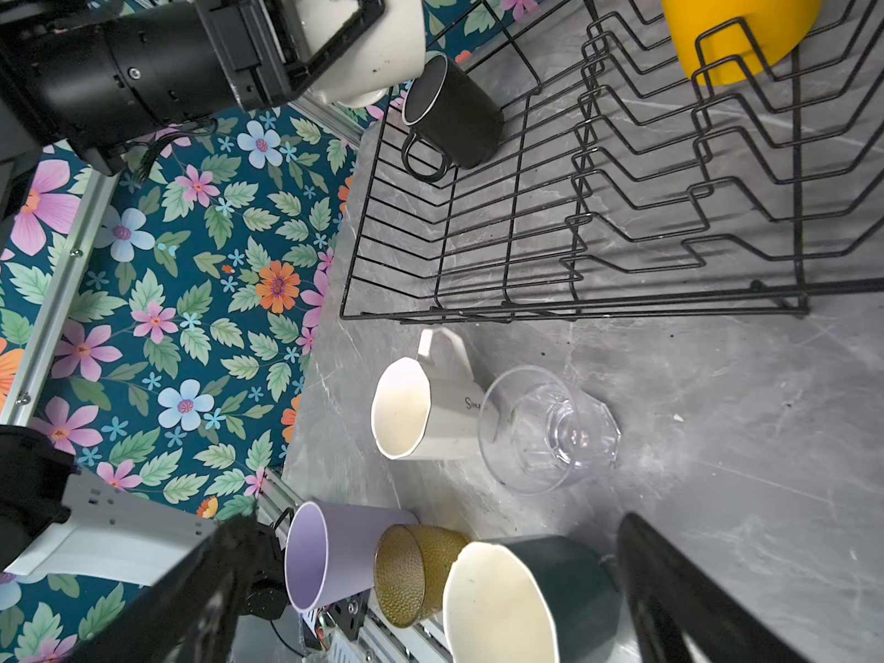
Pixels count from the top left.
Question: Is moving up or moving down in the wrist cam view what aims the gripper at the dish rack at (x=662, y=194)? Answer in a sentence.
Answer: To be aimed dead at the dish rack at (x=662, y=194), I should move in my camera view up.

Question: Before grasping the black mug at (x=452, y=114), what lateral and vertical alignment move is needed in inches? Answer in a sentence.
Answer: Aligning the claw with the black mug at (x=452, y=114) in the tool frame takes 1.2 inches right and 3.7 inches up.

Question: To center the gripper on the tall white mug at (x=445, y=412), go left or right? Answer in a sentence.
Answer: The side of the gripper that the tall white mug at (x=445, y=412) is on is the right.

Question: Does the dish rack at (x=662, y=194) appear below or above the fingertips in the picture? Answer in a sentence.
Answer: In the picture, the dish rack at (x=662, y=194) is above the fingertips.

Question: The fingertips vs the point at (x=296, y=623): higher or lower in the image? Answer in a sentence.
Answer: The fingertips are higher in the image.

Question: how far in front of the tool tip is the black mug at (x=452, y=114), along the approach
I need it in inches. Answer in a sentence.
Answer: The approach-axis offset between the TCP and the black mug at (x=452, y=114) is 16.3 inches.

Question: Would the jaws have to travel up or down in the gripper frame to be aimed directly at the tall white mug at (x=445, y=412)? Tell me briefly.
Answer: The gripper should go down.

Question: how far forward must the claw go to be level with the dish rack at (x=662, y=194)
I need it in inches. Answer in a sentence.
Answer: Moving straight along its axis, the tool tip reaches the level of the dish rack at (x=662, y=194) after 10.5 inches.

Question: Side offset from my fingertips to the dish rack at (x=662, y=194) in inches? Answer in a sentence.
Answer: The off-center distance of the dish rack at (x=662, y=194) from the gripper centerline is 7.9 inches right.

